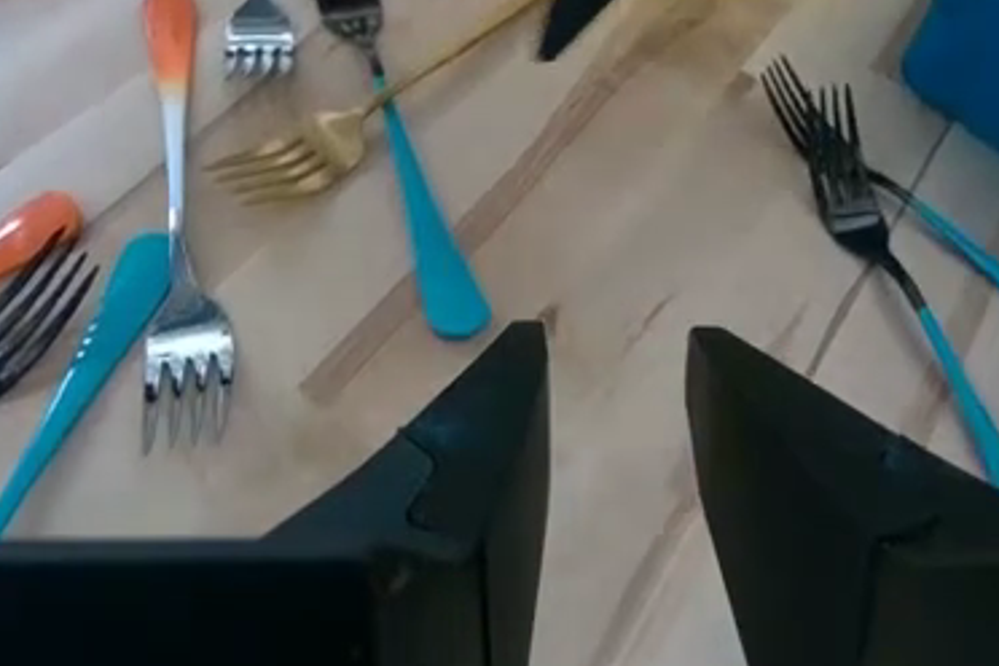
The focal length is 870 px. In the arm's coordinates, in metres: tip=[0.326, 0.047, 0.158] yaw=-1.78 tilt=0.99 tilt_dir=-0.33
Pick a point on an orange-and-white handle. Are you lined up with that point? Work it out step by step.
Orange-and-white handle: pixel (167, 9)
Where the gripper would land if lowered straight down: (474, 620)
Error right in the picture ≈ -0.134 m
Error up in the picture ≈ 0.216 m
Picture right, in the arm's axes = (cos(yaw), sin(yaw)) = (cos(-1.78), sin(-1.78)) = (-0.208, -0.978)
Picture up, in the arm's axes = (-sin(yaw), cos(yaw)) = (0.978, -0.208)
Move = error right * picture right + error up * picture up = -0.134 * (-0.208, -0.978) + 0.216 * (0.978, -0.208) = (0.239, 0.086) m
New position = tip + move = (0.326, 0.047) + (0.239, 0.086) = (0.565, 0.133) m
Length of the move = sqrt(0.239^2 + 0.086^2) = 0.254 m
Lined up (within 0.02 m)? 0.254 >= 0.02, so no
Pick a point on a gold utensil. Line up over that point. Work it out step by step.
Gold utensil: pixel (286, 170)
Where the gripper would land if lowered straight down: (474, 620)
Error right in the picture ≈ -0.076 m
Error up in the picture ≈ 0.145 m
Picture right, in the arm's axes = (cos(yaw), sin(yaw)) = (cos(-1.78), sin(-1.78)) = (-0.208, -0.978)
Picture up, in the arm's axes = (-sin(yaw), cos(yaw)) = (0.978, -0.208)
Move = error right * picture right + error up * picture up = -0.076 * (-0.208, -0.978) + 0.145 * (0.978, -0.208) = (0.158, 0.044) m
New position = tip + move = (0.326, 0.047) + (0.158, 0.044) = (0.484, 0.091) m
Length of the move = sqrt(0.158^2 + 0.044^2) = 0.164 m
Lined up before the move (within 0.02 m)? 0.164 >= 0.02, so no
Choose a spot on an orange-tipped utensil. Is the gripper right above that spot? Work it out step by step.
Orange-tipped utensil: pixel (46, 216)
Where the gripper would land if lowered straight down: (474, 620)
Error right in the picture ≈ -0.148 m
Error up in the picture ≈ 0.116 m
Picture right, in the arm's axes = (cos(yaw), sin(yaw)) = (cos(-1.78), sin(-1.78)) = (-0.208, -0.978)
Picture up, in the arm's axes = (-sin(yaw), cos(yaw)) = (0.978, -0.208)
Move = error right * picture right + error up * picture up = -0.148 * (-0.208, -0.978) + 0.116 * (0.978, -0.208) = (0.144, 0.121) m
New position = tip + move = (0.326, 0.047) + (0.144, 0.121) = (0.470, 0.168) m
Length of the move = sqrt(0.144^2 + 0.121^2) = 0.188 m
Lined up (within 0.02 m)? 0.188 >= 0.02, so no
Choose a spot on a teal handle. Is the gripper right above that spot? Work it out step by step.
Teal handle: pixel (138, 286)
Where the gripper would land if lowered straight down: (474, 620)
Error right in the picture ≈ -0.113 m
Error up in the picture ≈ 0.094 m
Picture right, in the arm's axes = (cos(yaw), sin(yaw)) = (cos(-1.78), sin(-1.78)) = (-0.208, -0.978)
Picture up, in the arm's axes = (-sin(yaw), cos(yaw)) = (0.978, -0.208)
Move = error right * picture right + error up * picture up = -0.113 * (-0.208, -0.978) + 0.094 * (0.978, -0.208) = (0.115, 0.091) m
New position = tip + move = (0.326, 0.047) + (0.115, 0.091) = (0.441, 0.138) m
Length of the move = sqrt(0.115^2 + 0.091^2) = 0.147 m
Lined up (within 0.02 m)? 0.147 >= 0.02, so no
